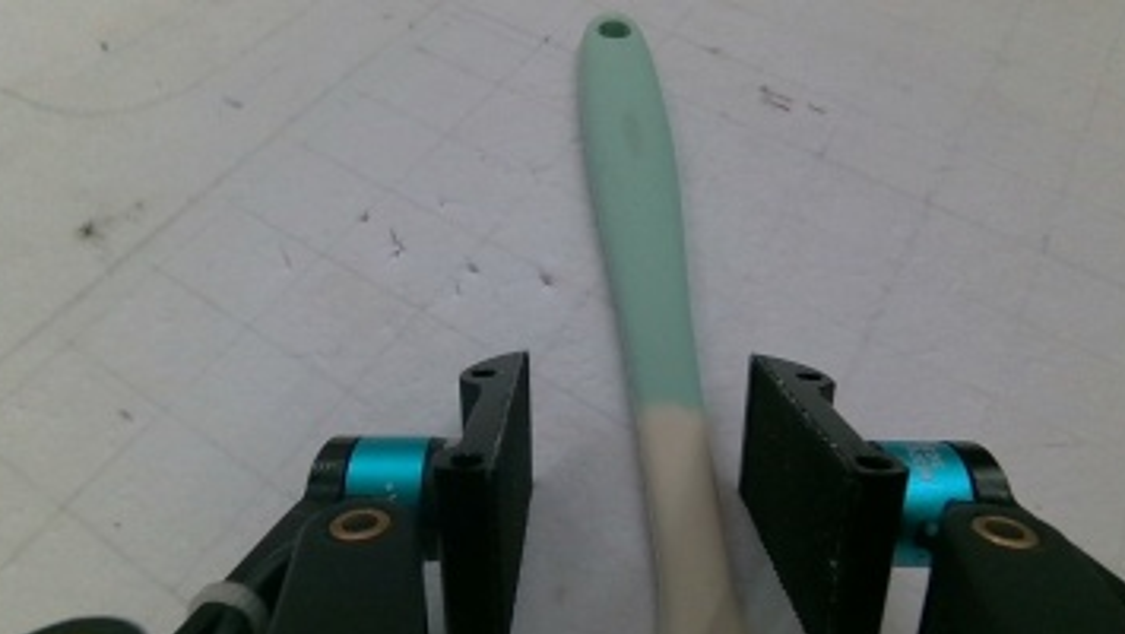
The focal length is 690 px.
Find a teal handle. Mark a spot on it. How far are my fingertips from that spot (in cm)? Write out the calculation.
Where the fingertips would meet: pixel (632, 426), depth ≈ 11.4 cm
Teal handle: pixel (625, 134), depth ≈ 14.3 cm
Ahead = object depth - fingertip depth = 14.3 - 11.4 = 2.9 cm
Right of the fingertips ≈ 0.1 cm
Down from the fingertips ≈ -5.8 cm
Total distance = √(ahead² + right² + down²) = √(2.9² + 0.1² + (-5.8)²) = 6.5 cm
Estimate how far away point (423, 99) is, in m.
0.155
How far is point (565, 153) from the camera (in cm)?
14.8
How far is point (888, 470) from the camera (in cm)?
6.9
